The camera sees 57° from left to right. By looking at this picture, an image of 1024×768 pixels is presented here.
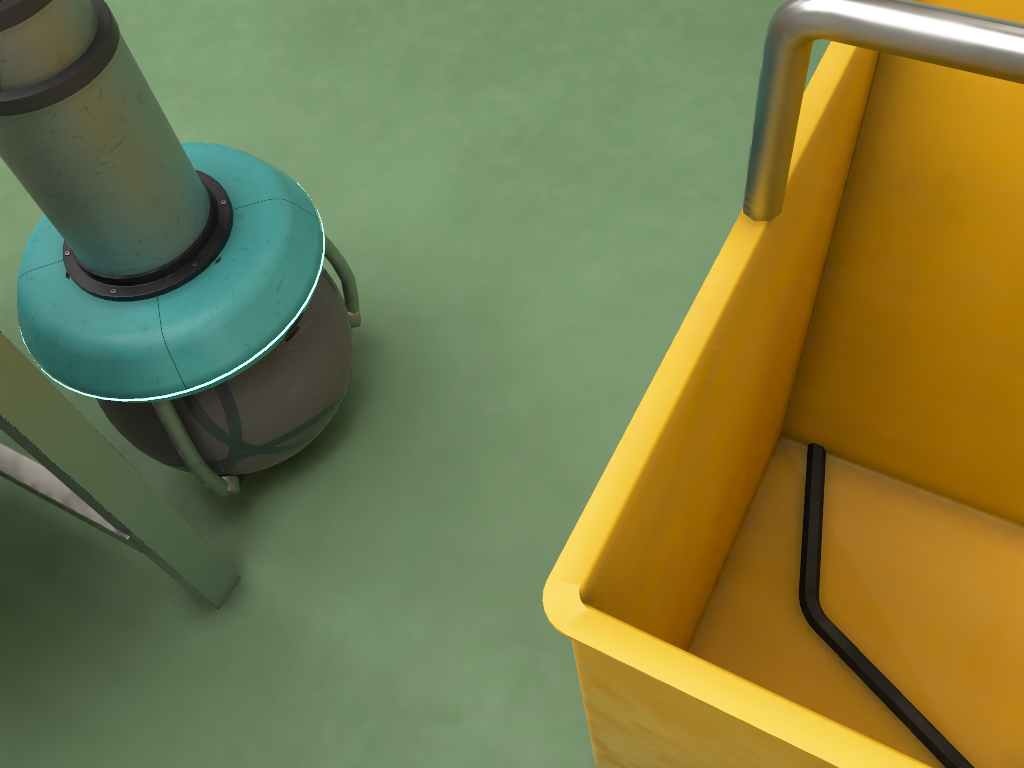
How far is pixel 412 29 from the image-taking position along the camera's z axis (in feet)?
6.055

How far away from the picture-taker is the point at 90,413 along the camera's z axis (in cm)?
143.6

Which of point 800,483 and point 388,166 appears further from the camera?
point 388,166

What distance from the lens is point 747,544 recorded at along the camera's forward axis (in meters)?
1.199

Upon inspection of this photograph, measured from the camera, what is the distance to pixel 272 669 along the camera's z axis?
3.904 ft

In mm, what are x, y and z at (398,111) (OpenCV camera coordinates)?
(-207, -497, 1723)

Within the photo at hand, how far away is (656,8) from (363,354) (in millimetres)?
910

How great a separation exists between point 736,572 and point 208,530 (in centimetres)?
71.3

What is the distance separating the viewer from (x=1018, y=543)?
1161mm

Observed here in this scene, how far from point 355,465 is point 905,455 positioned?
0.729 m

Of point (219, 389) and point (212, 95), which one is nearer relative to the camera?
point (219, 389)

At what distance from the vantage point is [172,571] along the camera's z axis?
113.9 centimetres

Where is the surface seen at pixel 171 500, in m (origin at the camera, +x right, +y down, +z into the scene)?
(-0.483, 0.165, 1.338)

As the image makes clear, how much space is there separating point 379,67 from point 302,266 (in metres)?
0.869

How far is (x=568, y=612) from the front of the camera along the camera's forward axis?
44.7 centimetres

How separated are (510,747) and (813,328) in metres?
0.598

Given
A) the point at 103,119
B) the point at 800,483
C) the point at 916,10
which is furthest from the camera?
the point at 800,483

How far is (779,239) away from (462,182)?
41.28 inches

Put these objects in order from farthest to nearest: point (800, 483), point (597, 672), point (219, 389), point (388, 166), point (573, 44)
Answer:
point (573, 44) → point (388, 166) → point (800, 483) → point (219, 389) → point (597, 672)

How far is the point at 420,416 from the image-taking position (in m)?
1.366

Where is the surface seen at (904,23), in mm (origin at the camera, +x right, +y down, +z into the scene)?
(175, -161, 422)

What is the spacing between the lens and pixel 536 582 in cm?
121.2

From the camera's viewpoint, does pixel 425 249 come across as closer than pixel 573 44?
Yes
